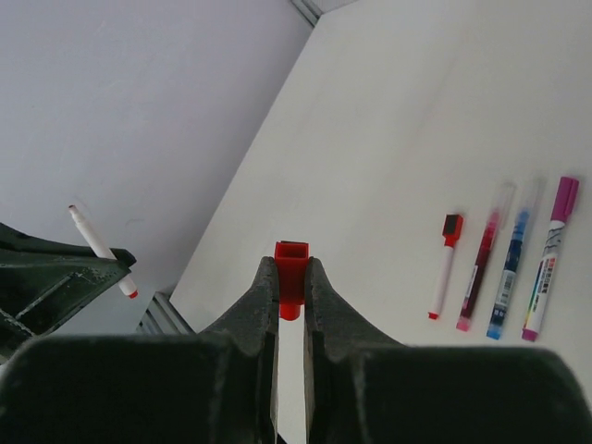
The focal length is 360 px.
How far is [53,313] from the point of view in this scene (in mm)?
263

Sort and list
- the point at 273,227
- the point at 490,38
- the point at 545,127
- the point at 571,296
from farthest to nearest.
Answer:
the point at 273,227 → the point at 490,38 → the point at 545,127 → the point at 571,296

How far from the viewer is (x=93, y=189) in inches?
26.66

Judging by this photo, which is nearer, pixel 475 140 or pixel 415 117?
pixel 475 140

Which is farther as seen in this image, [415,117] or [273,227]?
[273,227]

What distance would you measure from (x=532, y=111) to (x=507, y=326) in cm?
21.3

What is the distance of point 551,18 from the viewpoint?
0.384 m

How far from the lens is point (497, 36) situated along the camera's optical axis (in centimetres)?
42.5

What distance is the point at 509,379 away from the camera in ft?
0.105

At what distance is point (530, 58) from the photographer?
14.97 inches

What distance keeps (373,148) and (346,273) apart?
179mm

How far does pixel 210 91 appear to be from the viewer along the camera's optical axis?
2.506 feet

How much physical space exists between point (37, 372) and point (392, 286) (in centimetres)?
37.5

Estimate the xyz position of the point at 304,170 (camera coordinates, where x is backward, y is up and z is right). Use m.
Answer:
(-0.586, 0.083, 0.009)

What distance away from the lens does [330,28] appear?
2.437 ft

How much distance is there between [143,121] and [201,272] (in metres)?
0.315

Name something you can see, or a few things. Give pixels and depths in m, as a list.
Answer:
- magenta-capped pen (550, 254): 0.284 m
- blue pen (511, 271): 0.298 m
- red-capped pen (444, 264): 0.347 m
- red pen cap (292, 253): 0.141 m
- pink pen (483, 268): 0.319 m

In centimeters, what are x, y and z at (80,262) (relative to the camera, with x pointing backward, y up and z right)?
(-25.4, -2.9, -15.5)
